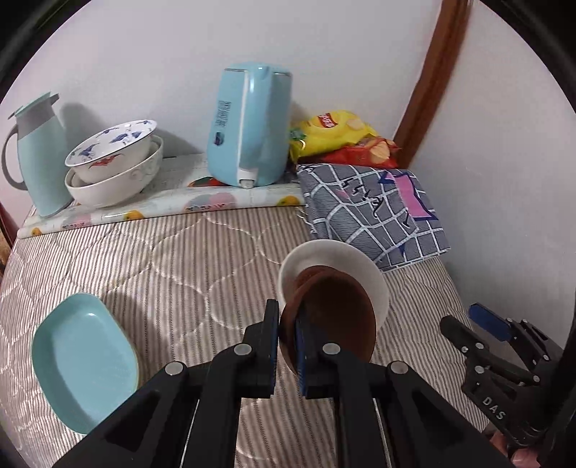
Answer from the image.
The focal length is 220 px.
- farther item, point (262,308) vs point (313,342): point (262,308)
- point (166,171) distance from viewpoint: 37 centimeters
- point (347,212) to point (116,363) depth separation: 12 centimeters
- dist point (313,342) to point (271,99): 31 centimeters
